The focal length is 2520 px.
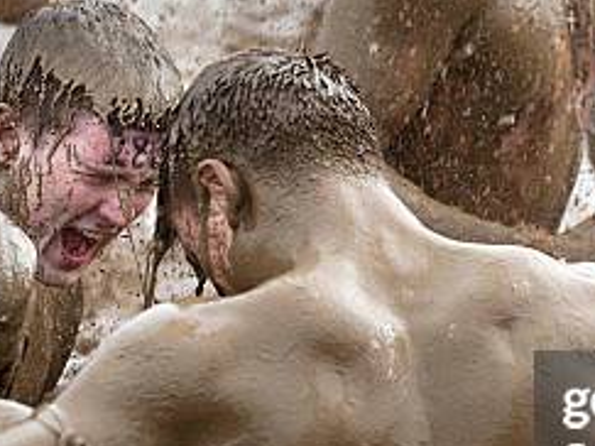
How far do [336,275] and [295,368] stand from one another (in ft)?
0.52

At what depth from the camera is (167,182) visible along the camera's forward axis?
12.2 ft

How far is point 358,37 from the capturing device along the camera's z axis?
4.81 metres

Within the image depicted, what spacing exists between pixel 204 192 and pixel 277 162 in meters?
0.13

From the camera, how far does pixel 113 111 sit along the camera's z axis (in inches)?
181

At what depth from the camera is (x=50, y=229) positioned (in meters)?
4.58

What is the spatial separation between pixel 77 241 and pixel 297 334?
1339mm

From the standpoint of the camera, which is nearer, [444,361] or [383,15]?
[444,361]

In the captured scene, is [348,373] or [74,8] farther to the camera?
[74,8]

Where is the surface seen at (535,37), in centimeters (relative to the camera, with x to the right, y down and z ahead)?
(47, -36, 495)

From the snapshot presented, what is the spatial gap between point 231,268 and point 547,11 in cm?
157

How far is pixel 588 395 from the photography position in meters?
3.44

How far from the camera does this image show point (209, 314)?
340 centimetres

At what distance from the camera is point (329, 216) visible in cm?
354

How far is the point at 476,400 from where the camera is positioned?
3426 millimetres

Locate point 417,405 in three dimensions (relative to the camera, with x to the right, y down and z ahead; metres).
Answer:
(0.16, 0.25, 3.42)

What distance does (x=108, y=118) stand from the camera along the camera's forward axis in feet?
15.0

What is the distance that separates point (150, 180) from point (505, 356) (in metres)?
1.36

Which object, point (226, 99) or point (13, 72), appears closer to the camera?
point (226, 99)

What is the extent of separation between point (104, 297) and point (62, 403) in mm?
3816

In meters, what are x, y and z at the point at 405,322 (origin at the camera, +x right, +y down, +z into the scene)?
(0.15, 0.14, 3.45)
